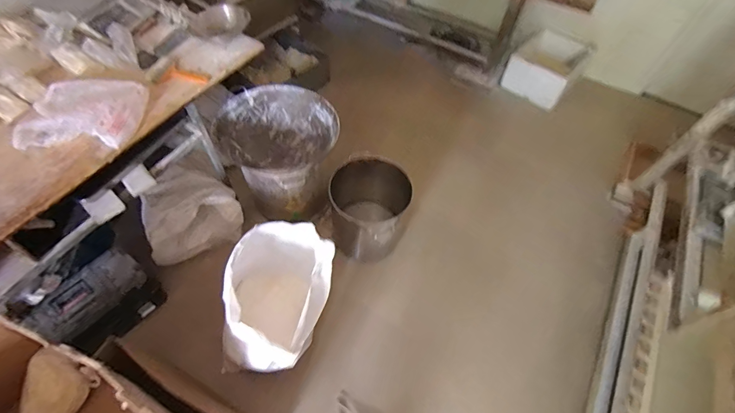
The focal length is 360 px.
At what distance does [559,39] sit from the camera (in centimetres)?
232.0

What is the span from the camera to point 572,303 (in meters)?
1.568

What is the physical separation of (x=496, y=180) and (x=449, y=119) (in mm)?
492

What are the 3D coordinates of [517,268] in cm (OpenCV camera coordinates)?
(69.9, 28.8, 169.2)

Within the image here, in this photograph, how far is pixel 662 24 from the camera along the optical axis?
83.52 inches

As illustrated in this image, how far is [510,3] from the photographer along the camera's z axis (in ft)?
6.636

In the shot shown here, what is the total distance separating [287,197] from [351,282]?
0.478 metres

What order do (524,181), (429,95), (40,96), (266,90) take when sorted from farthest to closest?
1. (429,95)
2. (524,181)
3. (266,90)
4. (40,96)

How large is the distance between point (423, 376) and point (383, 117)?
142.5cm

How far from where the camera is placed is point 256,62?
217.5 centimetres

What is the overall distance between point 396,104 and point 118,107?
1516mm

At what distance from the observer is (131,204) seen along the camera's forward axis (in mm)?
1461

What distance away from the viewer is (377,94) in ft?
7.435

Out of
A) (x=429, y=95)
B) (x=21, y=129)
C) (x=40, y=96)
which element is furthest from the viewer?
(x=429, y=95)

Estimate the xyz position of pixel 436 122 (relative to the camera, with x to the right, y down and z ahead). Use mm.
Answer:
(418, -508, 2209)

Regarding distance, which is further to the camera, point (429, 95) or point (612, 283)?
point (429, 95)

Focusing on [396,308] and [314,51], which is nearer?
[396,308]

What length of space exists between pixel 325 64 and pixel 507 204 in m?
1.398

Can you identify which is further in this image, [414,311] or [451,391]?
[414,311]

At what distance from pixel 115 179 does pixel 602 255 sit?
2065 mm

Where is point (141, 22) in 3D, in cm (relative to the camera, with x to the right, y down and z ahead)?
(-86.0, -70.0, 138.5)

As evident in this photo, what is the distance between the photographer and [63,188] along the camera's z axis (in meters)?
0.988

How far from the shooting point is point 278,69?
7.522 ft
